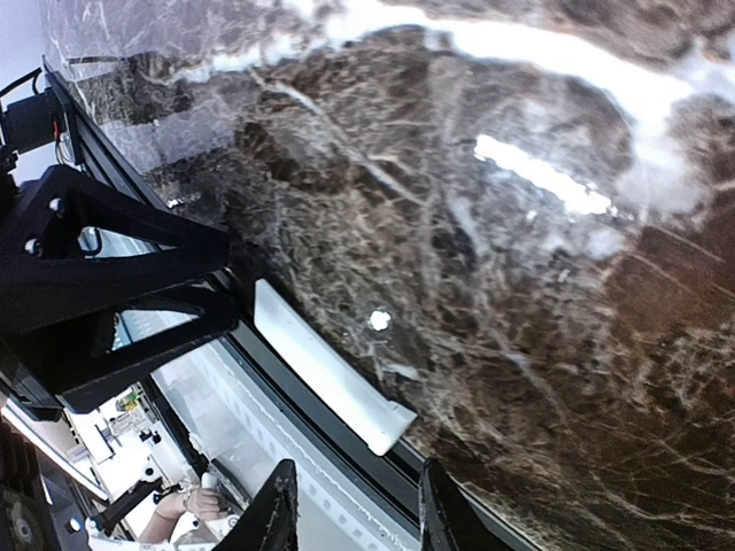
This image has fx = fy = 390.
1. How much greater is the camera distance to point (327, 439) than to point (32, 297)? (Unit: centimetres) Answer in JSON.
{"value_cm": 6.5}
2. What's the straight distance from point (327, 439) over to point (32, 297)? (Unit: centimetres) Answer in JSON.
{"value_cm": 11.7}
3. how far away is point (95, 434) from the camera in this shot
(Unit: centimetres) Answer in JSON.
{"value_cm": 269.1}
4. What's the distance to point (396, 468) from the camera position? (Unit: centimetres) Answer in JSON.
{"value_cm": 11.6}
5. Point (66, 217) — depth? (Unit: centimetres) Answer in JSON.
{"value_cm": 10.9}
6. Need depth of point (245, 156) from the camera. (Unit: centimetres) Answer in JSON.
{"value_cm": 9.9}
